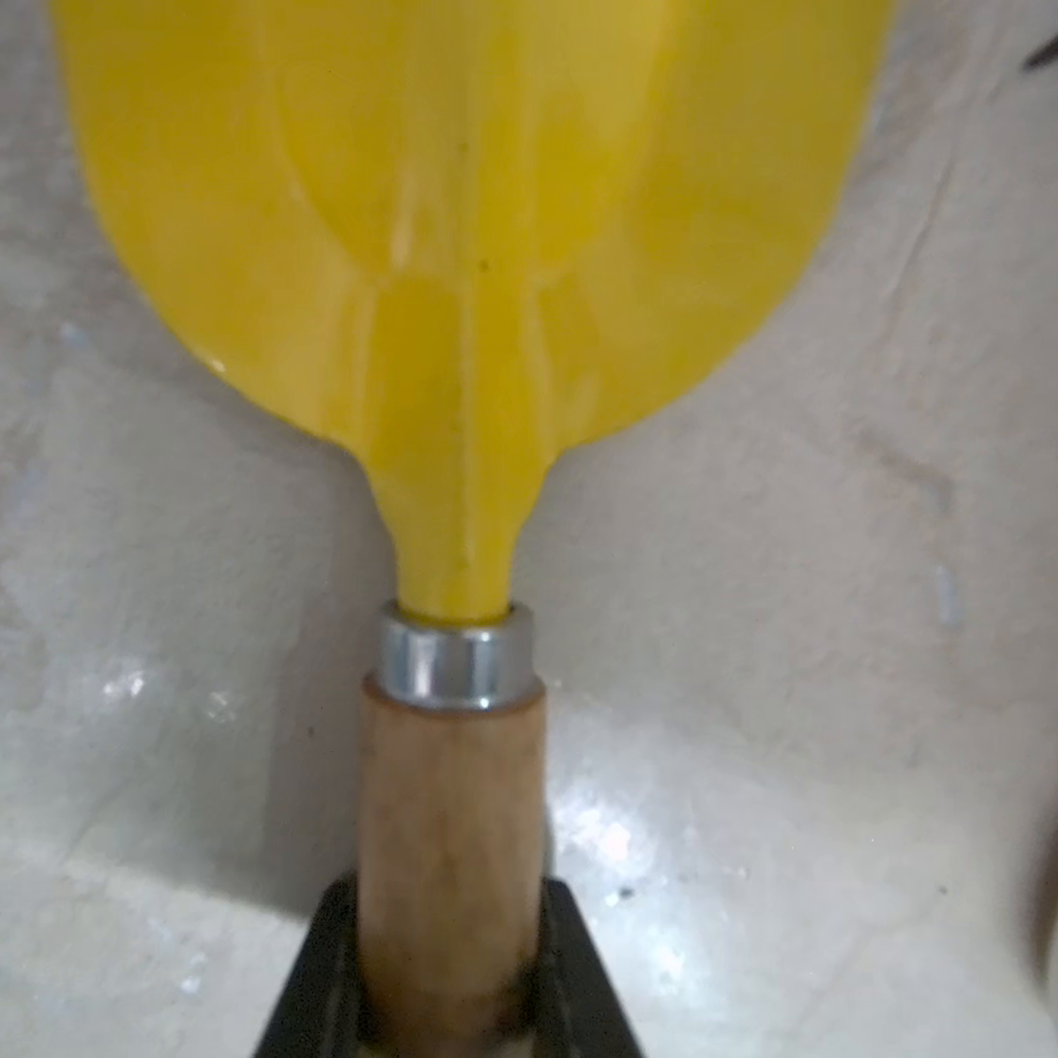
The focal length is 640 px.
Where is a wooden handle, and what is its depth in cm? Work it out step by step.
Location: (455, 1034)
Opposite edges: (358, 910), (539, 913)
Size in pixels = √((539 − 358)² + (913 − 910)²) = 181 px
Real size ≈ 2.0 cm
Distance = focal length × real size / size in pixels = 640 × 2.0 / 181 = 7.1 cm
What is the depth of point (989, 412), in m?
0.077
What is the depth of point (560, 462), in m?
0.076
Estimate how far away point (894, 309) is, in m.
0.073
